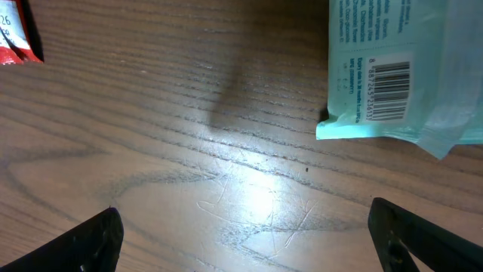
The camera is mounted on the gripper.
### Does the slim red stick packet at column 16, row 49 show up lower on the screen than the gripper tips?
No.

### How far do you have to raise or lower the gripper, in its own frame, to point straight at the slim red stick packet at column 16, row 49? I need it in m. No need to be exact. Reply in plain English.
The up/down move of the end effector in its own frame that lines it up with the slim red stick packet at column 16, row 49 is 0.06 metres up.

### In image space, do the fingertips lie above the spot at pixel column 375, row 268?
Yes.

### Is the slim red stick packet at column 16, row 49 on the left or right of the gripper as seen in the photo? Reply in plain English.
To reach the slim red stick packet at column 16, row 49, the hand has to go left.

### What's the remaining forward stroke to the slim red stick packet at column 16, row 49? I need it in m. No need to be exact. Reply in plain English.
The approach depth from the fingertips to the slim red stick packet at column 16, row 49 is about 0.08 metres.

